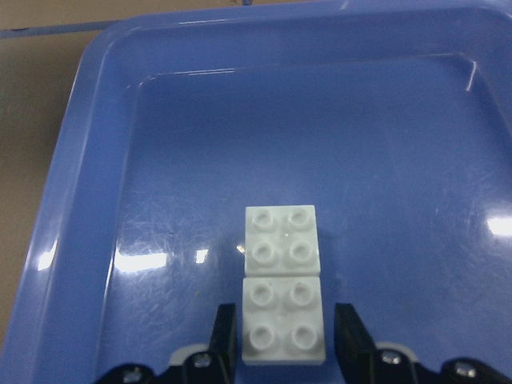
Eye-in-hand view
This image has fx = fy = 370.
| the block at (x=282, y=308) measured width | 0.031 m |
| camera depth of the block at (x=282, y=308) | 0.147 m |
